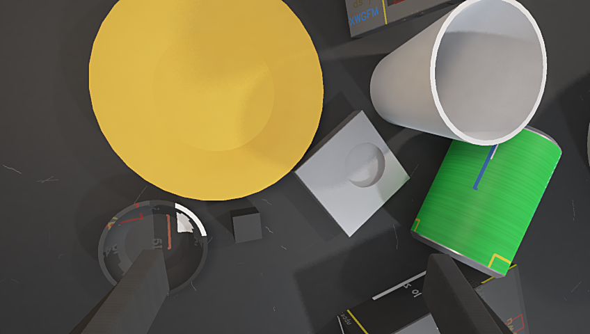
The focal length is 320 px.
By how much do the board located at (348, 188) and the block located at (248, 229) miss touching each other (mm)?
39 millimeters
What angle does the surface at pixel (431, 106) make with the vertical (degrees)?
8°
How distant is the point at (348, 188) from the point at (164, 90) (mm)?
152 millimeters
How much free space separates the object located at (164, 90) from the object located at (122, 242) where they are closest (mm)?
8 millimeters
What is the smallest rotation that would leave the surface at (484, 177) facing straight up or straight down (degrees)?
51°
